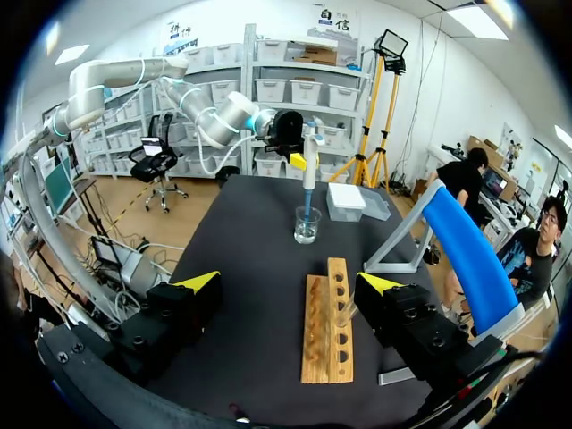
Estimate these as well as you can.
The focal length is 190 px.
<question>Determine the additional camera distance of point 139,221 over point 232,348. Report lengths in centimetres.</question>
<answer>125.8 cm</answer>
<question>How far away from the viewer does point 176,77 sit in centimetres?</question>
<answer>48.4 cm</answer>
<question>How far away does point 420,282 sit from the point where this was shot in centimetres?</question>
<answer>39.2 cm</answer>
